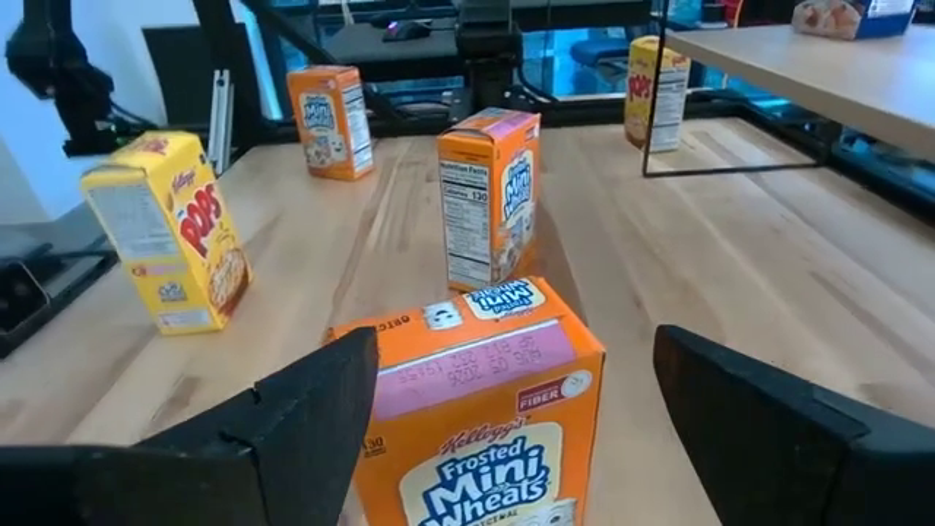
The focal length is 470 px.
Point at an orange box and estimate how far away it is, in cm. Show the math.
Position in the image: (326, 92)
Opposite edges: (320, 66), (345, 179)
Apparent size = √((345 − 320)² + (179 − 66)²) = 116 px
Physical size ≈ 12.6 cm
Distance = focal length × physical size ÷ apparent size = 470 × 12.6 ÷ 116 = 51.1 cm
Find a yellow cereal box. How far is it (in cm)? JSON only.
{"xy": [151, 190], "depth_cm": 27.8}
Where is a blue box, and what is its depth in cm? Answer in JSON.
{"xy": [839, 27], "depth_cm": 36.4}
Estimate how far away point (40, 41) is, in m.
0.653
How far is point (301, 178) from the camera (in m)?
0.580
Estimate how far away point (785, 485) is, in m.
0.067
